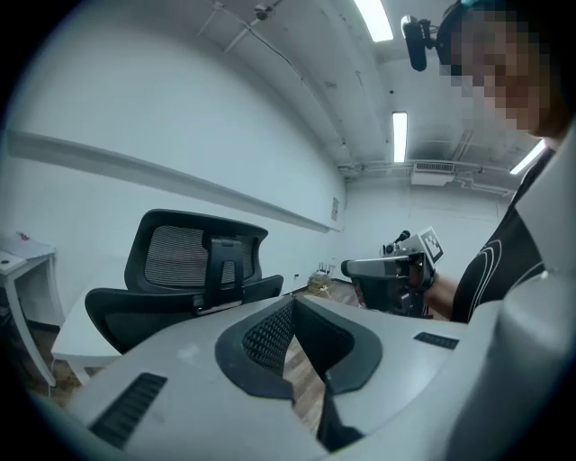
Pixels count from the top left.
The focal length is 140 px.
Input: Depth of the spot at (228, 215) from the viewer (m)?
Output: 1.26 meters.
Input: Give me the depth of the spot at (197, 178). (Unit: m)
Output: 0.94 meters.
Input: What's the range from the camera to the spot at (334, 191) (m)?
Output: 3.03 meters.
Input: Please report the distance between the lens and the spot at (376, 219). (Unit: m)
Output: 3.17 meters.
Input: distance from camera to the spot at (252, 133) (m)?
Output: 1.25 meters.
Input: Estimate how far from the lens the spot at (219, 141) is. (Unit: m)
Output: 1.01 meters.
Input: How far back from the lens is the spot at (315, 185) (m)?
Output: 2.34 meters.
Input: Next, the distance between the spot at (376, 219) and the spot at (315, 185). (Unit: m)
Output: 2.04 meters.
